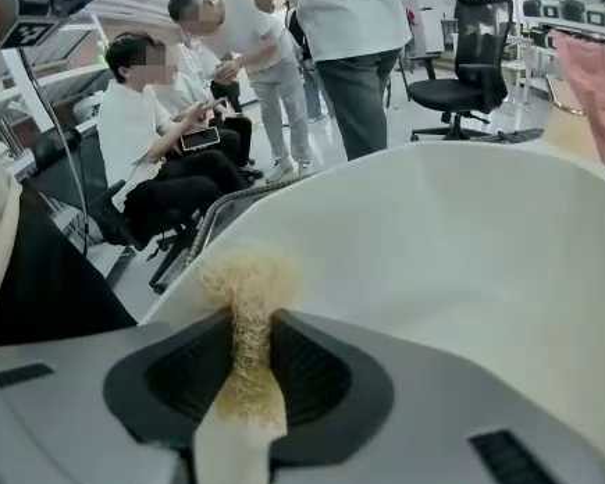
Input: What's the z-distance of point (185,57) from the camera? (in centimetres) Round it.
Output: 267
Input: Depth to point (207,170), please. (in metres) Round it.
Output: 0.90
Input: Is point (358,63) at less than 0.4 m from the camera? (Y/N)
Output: N
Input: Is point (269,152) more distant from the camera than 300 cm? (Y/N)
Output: N
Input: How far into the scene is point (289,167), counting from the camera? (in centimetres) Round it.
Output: 171
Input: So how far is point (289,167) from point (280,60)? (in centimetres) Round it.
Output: 85
